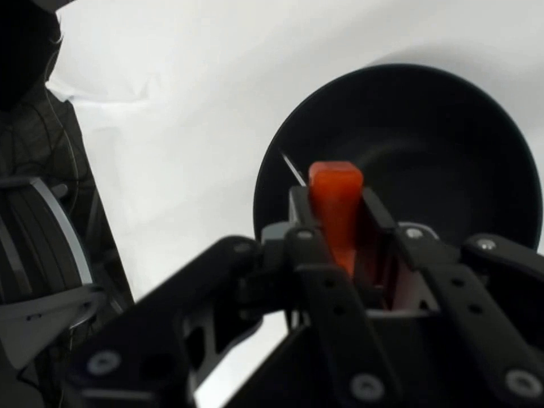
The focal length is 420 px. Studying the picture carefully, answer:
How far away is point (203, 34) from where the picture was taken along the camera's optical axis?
0.366 m

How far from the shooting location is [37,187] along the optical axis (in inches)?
32.60

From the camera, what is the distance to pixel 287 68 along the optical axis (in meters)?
0.330

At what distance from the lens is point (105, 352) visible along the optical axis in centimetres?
8.2

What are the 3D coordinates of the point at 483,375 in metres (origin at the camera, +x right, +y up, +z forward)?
(0.036, -0.029, 0.071)

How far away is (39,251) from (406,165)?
2.341 ft

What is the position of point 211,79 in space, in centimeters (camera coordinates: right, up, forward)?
(-5.3, 10.9, 36.2)

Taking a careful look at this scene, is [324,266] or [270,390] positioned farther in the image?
[324,266]

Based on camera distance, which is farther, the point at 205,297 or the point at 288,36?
the point at 288,36

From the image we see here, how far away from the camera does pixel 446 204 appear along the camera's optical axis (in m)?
0.287

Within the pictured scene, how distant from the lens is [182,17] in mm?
375

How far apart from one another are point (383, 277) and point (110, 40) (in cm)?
38.5

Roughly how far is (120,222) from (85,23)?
0.680ft

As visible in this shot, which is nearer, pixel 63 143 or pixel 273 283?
pixel 273 283

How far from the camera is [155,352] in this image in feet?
0.267

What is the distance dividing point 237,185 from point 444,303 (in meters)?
0.278

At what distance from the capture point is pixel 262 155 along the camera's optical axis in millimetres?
344

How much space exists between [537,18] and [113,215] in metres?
0.388

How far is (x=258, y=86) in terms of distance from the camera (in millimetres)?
341

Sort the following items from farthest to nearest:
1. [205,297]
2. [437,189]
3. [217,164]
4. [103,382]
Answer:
[217,164]
[437,189]
[205,297]
[103,382]

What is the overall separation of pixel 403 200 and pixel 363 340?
0.236 m

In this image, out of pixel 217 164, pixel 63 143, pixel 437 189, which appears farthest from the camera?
pixel 63 143

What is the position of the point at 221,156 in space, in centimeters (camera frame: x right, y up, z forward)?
(-4.4, 4.2, 36.4)
